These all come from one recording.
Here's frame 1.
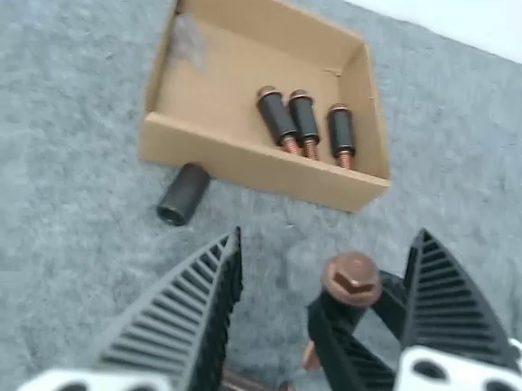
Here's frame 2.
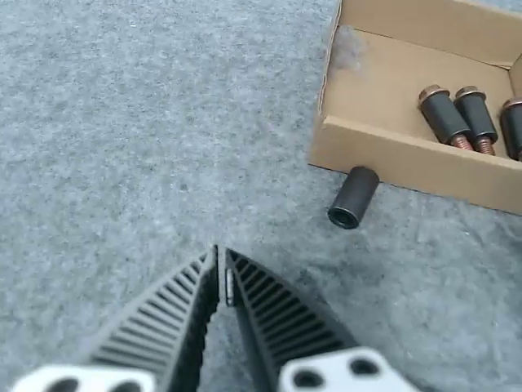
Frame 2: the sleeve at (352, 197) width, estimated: 1.7 centimeters.
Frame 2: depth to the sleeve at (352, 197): 19.5 centimeters.
